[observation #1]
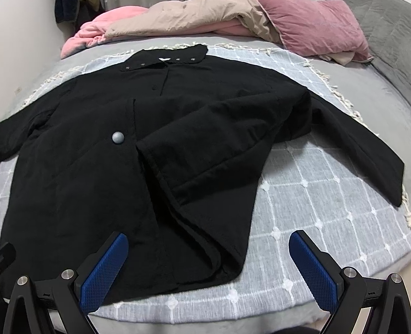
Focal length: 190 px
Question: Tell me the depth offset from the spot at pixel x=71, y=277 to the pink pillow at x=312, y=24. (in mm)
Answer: 596 millimetres

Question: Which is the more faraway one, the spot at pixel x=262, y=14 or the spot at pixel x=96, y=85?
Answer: the spot at pixel x=262, y=14

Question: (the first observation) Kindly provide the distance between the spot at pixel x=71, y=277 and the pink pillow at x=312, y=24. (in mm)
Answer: 1128 millimetres

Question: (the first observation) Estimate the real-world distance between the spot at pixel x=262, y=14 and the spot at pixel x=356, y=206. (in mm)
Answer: 899 millimetres

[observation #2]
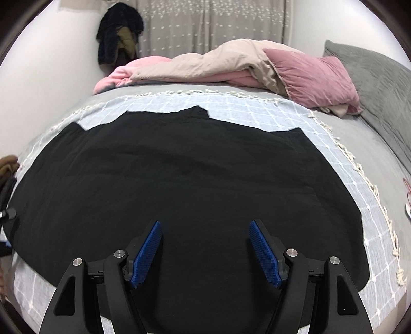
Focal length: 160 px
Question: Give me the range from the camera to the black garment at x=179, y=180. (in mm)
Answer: 182 millimetres

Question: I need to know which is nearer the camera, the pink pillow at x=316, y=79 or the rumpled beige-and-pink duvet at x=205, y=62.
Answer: the pink pillow

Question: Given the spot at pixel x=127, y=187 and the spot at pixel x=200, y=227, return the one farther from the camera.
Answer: the spot at pixel x=127, y=187

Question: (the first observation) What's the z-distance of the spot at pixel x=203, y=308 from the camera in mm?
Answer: 170 millimetres

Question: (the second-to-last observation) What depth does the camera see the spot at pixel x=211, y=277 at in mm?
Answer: 188 millimetres

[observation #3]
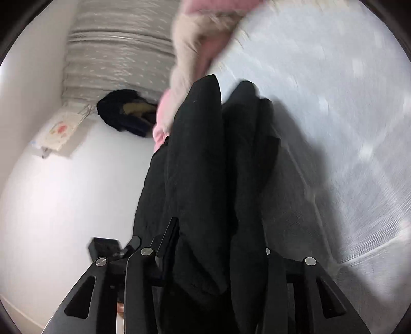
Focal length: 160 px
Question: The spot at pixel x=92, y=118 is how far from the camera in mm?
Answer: 1898 millimetres

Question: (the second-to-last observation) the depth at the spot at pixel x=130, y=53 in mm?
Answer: 1509 millimetres

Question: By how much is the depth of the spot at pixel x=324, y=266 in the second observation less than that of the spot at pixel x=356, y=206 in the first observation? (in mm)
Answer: 190 millimetres

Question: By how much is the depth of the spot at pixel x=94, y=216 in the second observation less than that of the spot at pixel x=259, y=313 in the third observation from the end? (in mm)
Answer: 31 millimetres

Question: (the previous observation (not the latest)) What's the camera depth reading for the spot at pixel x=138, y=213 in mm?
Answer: 146 millimetres

